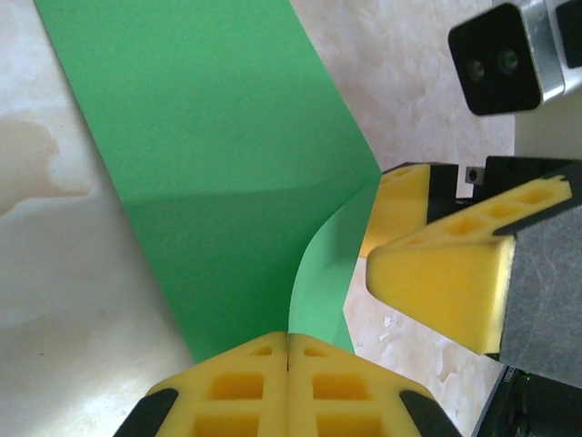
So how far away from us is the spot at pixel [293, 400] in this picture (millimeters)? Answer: roughly 61 mm
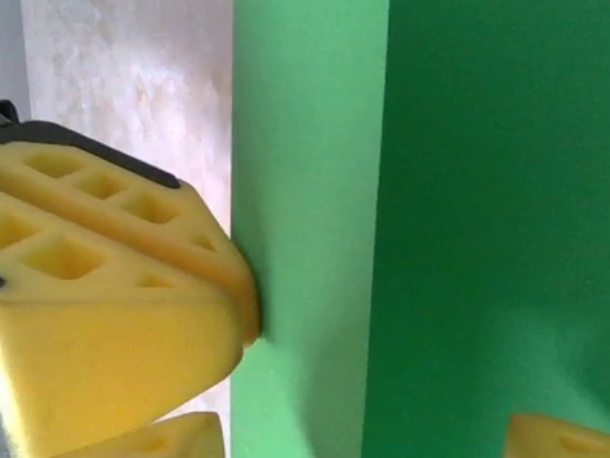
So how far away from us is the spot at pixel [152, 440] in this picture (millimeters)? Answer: roughly 84 mm
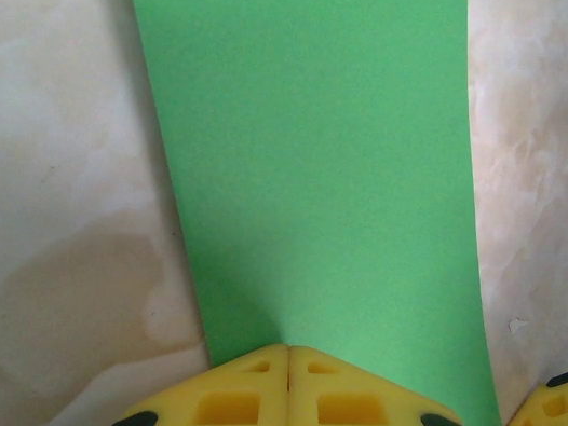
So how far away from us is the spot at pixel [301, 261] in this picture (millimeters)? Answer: roughly 95 mm
